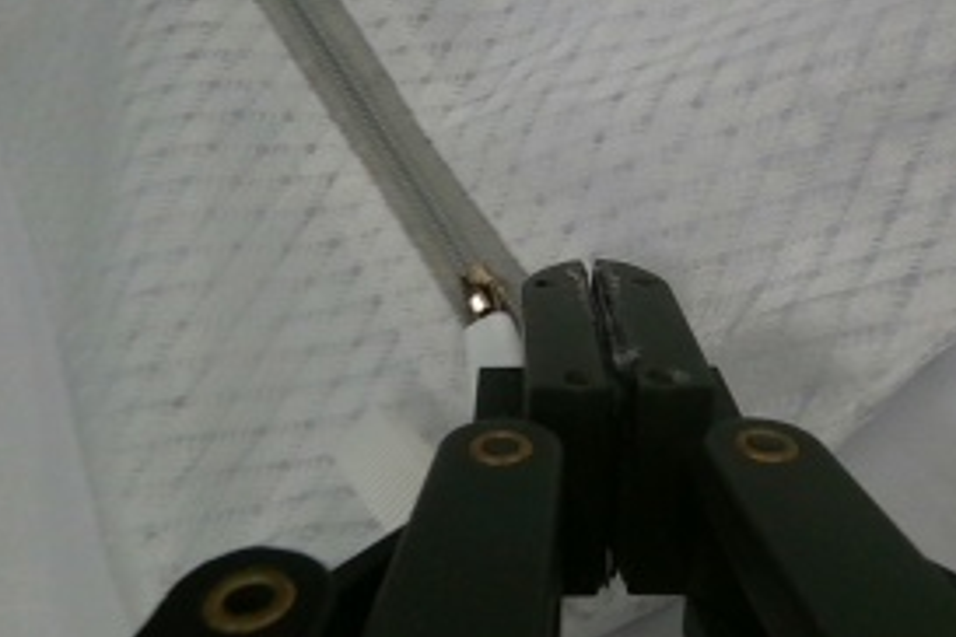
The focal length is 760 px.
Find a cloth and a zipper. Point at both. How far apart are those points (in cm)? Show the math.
Cloth: pixel (810, 96), depth: about 12.7 cm
Zipper: pixel (470, 260), depth: about 11.9 cm
Gap across the image: about 6.2 cm
Depth gap = 12.7 - 11.9 = 0.8 cm
Total distance = sqrt(gap across the image^2 + depth gap^2) = sqrt(6.2^2 + 0.8^2) = 6.3 cm
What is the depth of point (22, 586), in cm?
13.5
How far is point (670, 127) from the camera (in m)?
0.132
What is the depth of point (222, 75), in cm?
15.5
